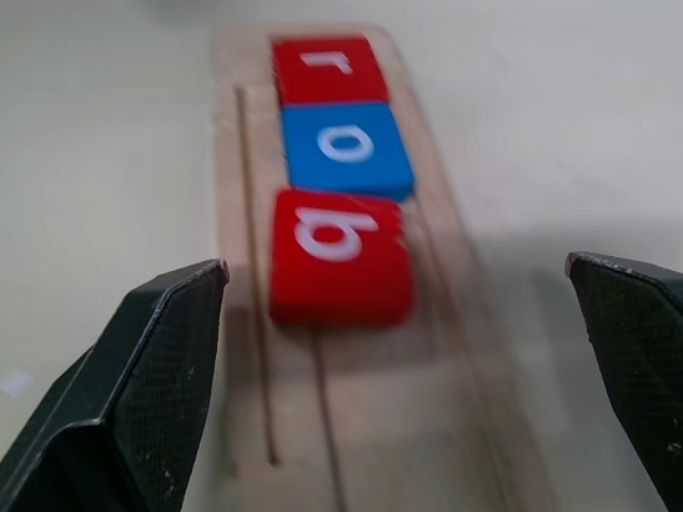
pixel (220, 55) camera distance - 6 inches
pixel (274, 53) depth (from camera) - 6 inches
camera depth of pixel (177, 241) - 5 inches
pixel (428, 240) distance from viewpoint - 5 inches
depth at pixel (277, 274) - 4 inches
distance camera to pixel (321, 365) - 4 inches
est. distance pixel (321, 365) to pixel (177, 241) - 2 inches
